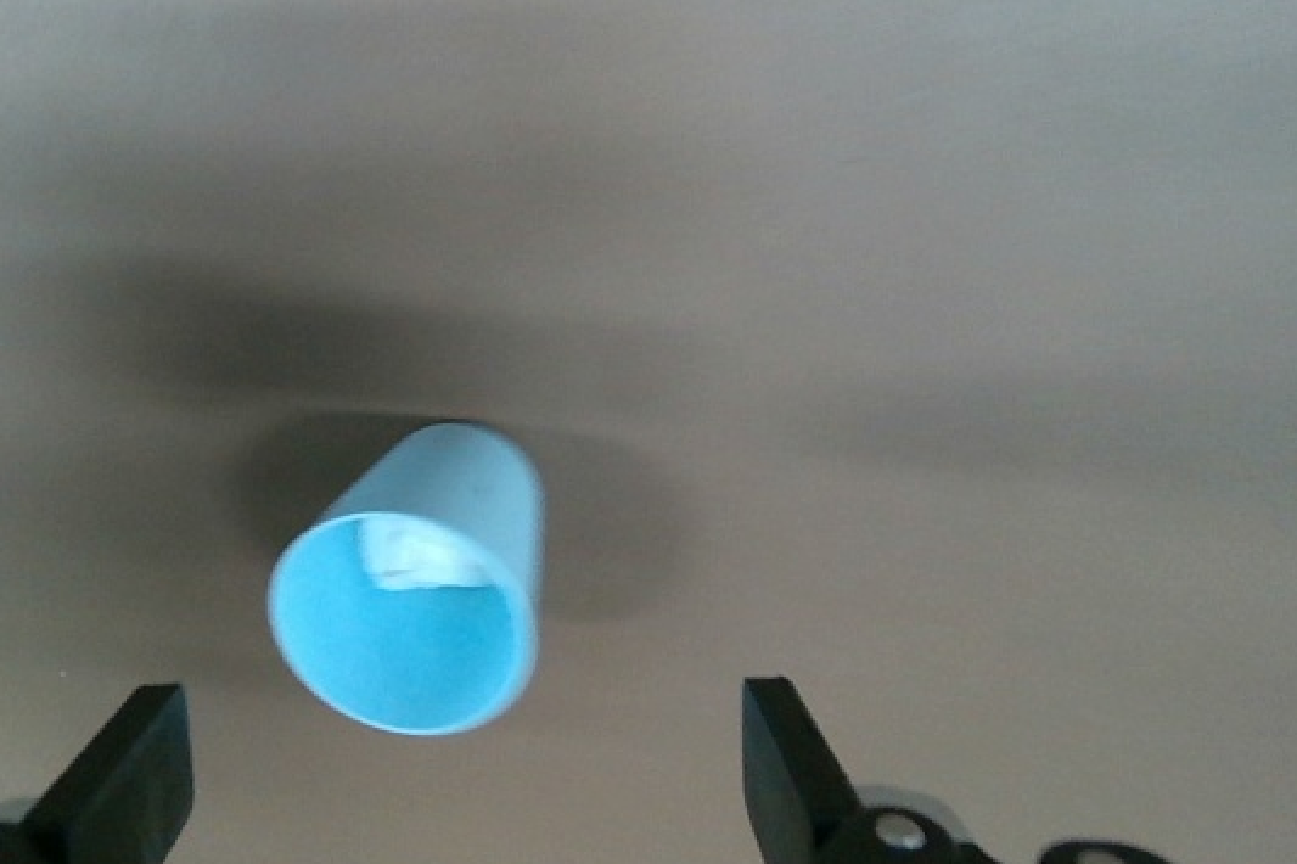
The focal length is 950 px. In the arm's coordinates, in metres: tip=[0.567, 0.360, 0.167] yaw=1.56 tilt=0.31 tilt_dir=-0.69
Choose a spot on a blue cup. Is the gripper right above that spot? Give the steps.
Blue cup: pixel (405, 599)
Spot straight below the gripper: (591, 354)
Gap right in the image ≈ -0.056 m
Gap up in the image ≈ -0.076 m
Image right, in the arm's axes = (cos(yaw), sin(yaw)) = (cos(1.56), sin(1.56)) = (0.011, 1.000)
Image up, in the arm's axes = (-sin(yaw), cos(yaw)) = (-1.000, 0.011)
Move = gap right · image right + gap up · image up = -0.056 · (0.011, 1.000) + (-0.076) · (-1.000, 0.011) = (0.075, -0.057) m
Goal = tip + move = (0.567, 0.360) + (0.075, -0.057) = (0.642, 0.303) m
Distance to move = √(0.075² + (-0.057)²) = 0.094 m
Lined up (within 0.02 m)? 0.094 ≥ 0.02, so no
